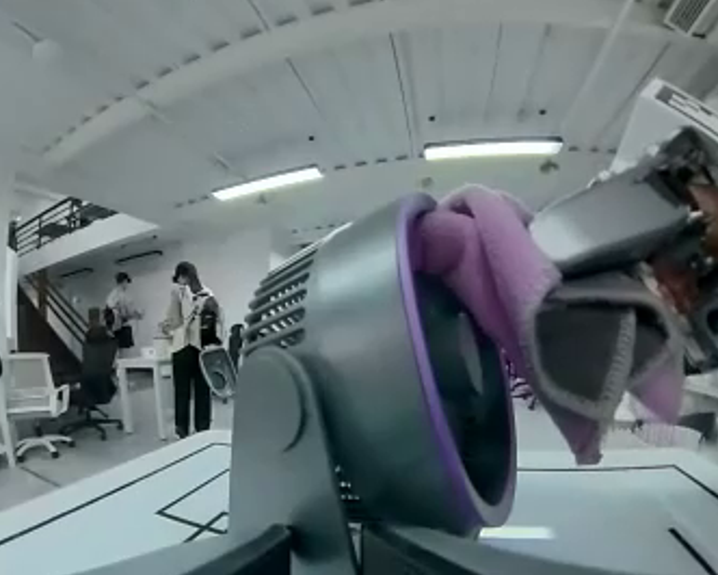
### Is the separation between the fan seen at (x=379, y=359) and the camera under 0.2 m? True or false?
True

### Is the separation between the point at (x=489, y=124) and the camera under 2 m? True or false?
False

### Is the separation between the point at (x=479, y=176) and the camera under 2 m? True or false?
False

